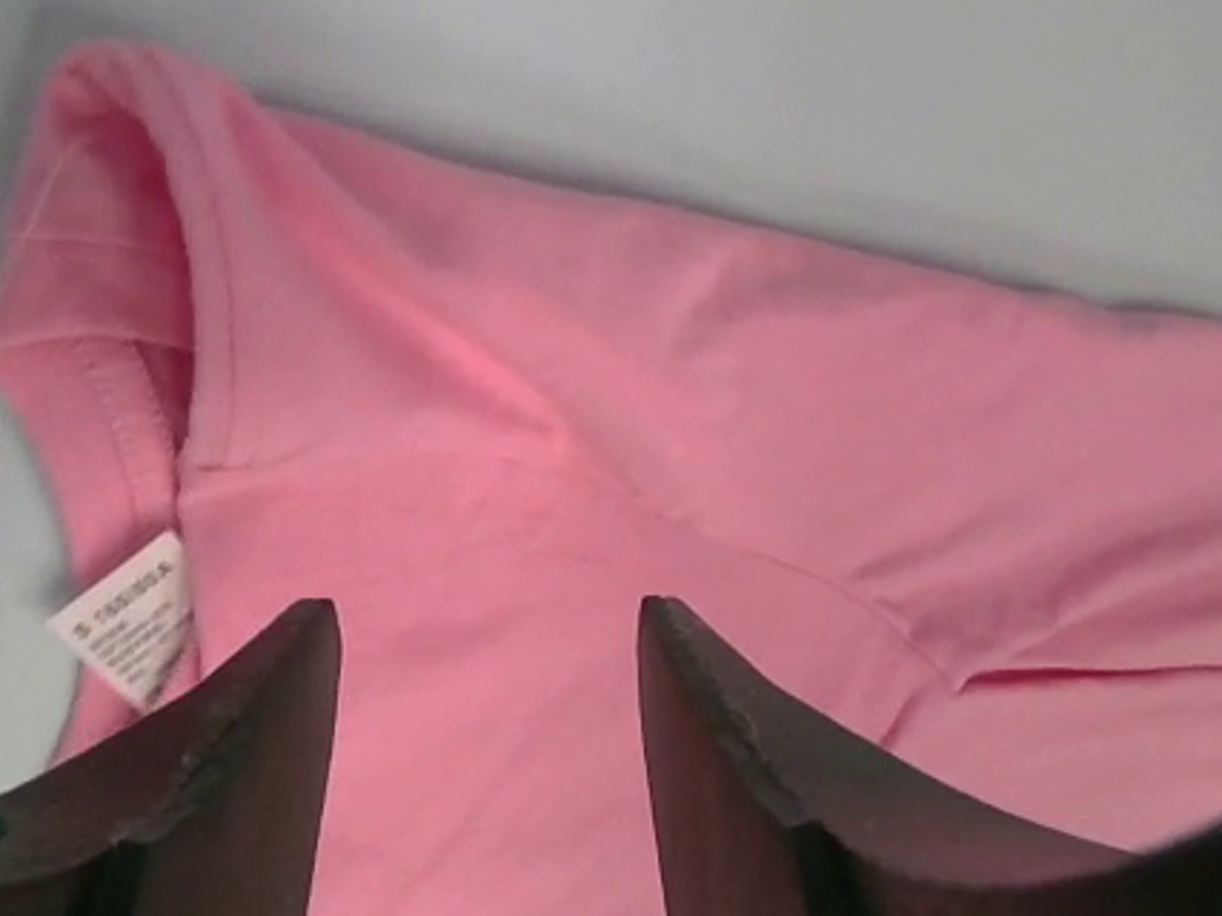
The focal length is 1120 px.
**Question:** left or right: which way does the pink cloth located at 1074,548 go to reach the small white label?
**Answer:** Left.

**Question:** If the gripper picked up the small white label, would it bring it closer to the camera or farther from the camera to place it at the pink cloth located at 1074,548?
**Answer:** Farther.

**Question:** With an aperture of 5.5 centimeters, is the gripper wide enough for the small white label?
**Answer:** Yes.

